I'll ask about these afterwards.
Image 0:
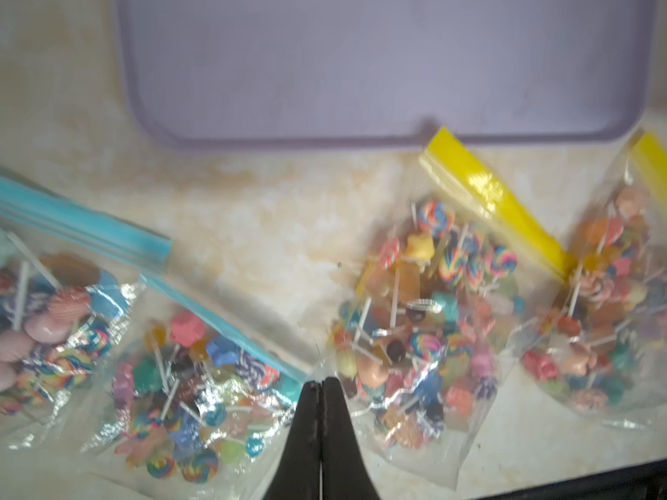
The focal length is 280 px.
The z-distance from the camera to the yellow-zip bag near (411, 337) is 8.5 inches.
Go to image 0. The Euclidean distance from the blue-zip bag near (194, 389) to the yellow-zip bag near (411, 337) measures 6.3 inches.
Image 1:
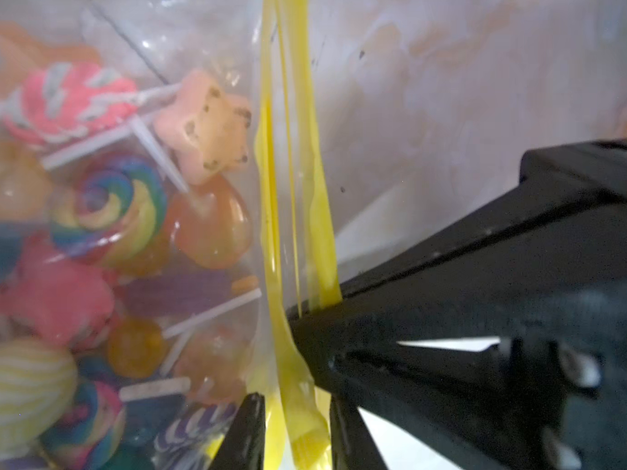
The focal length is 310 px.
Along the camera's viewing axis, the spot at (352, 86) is 3.8 inches out.
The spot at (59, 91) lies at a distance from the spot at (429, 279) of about 3.7 inches.
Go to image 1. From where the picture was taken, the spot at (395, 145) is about 4.3 inches away.
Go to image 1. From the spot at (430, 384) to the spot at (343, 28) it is 3.9 inches.
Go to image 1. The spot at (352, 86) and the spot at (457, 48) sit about 1.7 inches from each other.
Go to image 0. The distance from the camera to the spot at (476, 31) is 7.9 inches.
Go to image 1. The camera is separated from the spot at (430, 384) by 3.4 inches.
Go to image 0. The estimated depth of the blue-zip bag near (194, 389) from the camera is 7.7 inches.
